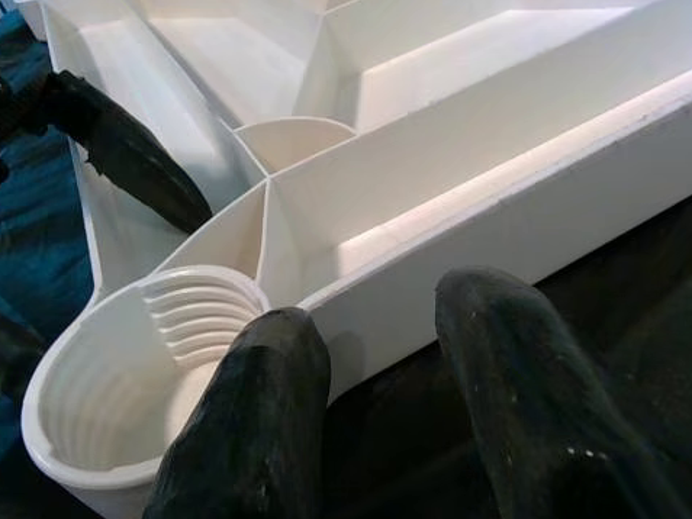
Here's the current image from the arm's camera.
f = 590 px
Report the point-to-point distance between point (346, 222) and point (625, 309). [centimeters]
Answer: 6.9
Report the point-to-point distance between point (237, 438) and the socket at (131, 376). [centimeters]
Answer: 7.2
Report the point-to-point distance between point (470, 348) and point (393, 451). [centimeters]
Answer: 4.9
